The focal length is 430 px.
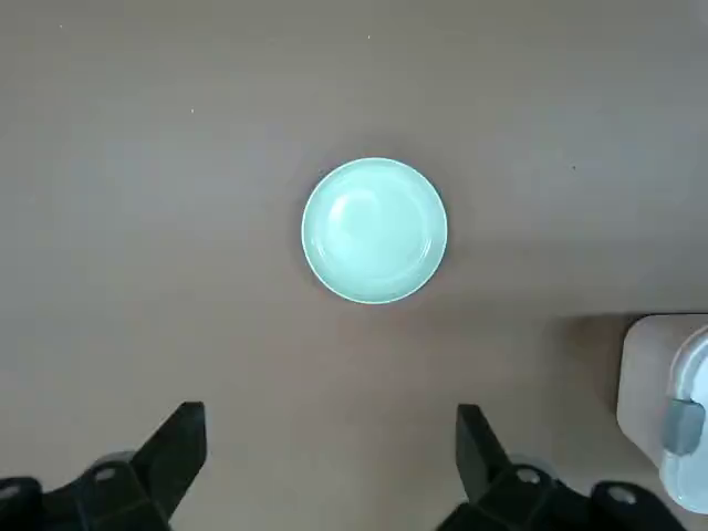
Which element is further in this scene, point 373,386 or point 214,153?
point 373,386

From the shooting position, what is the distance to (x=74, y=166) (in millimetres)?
594

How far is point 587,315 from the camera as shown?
0.634m

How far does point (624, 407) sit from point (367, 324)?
1.298ft

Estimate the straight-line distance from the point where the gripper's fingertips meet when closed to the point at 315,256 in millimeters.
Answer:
451

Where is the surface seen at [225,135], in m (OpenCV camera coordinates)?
(-0.181, -0.188, 0.591)

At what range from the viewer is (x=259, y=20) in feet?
1.872

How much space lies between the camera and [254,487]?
26.16 inches

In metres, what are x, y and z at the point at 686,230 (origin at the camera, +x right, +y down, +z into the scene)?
(0.481, -0.060, 0.618)

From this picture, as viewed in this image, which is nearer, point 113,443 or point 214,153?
point 214,153

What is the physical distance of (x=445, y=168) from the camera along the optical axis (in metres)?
0.601

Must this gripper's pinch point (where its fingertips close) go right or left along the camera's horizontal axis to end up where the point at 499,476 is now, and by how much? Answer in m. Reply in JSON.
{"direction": "right", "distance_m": 0.042}

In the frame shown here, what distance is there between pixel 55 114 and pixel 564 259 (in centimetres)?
74.3

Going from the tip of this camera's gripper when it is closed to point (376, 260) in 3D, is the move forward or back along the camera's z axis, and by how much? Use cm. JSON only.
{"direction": "forward", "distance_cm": 45.3}

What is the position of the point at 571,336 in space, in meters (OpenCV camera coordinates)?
(0.322, 0.097, 0.638)

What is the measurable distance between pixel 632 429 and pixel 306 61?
26.92 inches

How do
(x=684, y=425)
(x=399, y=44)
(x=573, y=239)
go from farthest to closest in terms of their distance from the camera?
(x=573, y=239), (x=399, y=44), (x=684, y=425)

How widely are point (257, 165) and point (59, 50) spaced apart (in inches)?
11.91

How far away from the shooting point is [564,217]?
613 millimetres

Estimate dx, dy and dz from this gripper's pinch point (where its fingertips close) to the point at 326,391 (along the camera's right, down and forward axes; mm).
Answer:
(-35, 129, 488)

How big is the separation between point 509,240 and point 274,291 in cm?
34.6

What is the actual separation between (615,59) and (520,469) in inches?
26.45

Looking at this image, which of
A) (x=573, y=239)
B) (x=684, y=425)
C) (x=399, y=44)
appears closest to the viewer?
(x=684, y=425)

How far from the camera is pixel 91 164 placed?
594 millimetres

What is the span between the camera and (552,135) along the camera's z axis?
23.49 inches

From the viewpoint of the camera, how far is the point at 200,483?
662 mm
